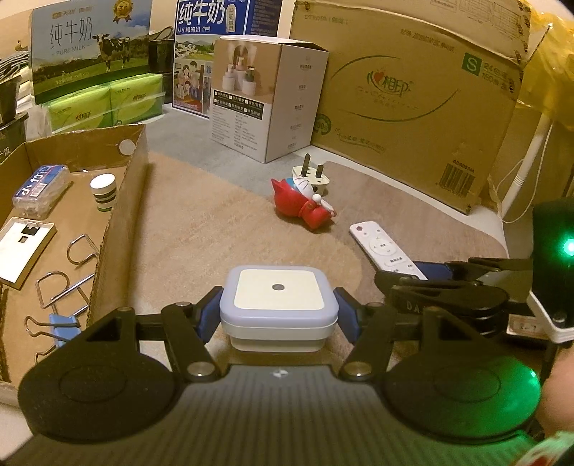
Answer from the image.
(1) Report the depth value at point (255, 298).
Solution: 123 millimetres
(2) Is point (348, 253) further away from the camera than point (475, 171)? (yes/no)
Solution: no
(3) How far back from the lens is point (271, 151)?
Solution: 388 millimetres
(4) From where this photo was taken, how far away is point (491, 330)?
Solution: 112 millimetres
